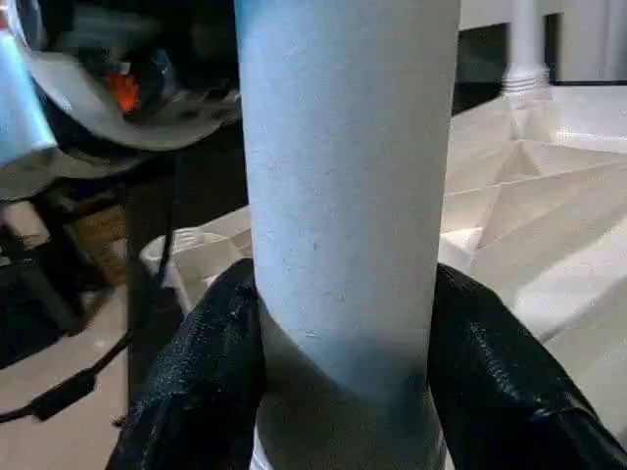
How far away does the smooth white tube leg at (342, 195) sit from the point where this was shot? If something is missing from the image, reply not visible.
68 millimeters.
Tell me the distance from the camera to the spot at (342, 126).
65 millimeters.
